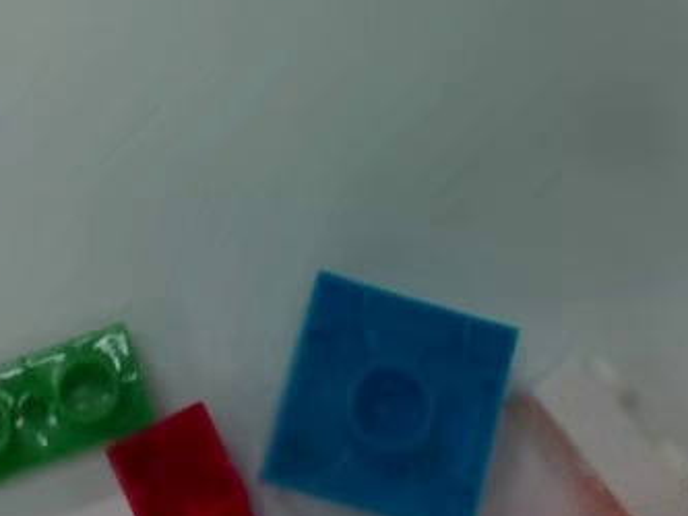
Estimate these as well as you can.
Operator: How far is the blue block at 391,399 located from the surface at 527,370 (centimetres)? Number only.
Robot: 2.6
Operator: distance the surface at 261,312 and the surface at 112,473
I need it in centimetres. Number only.
Robot: 3.3
Operator: Find the distance between the blue block at 391,399 and the camera. I need it in centimetres. Number only.
Robot: 18.6
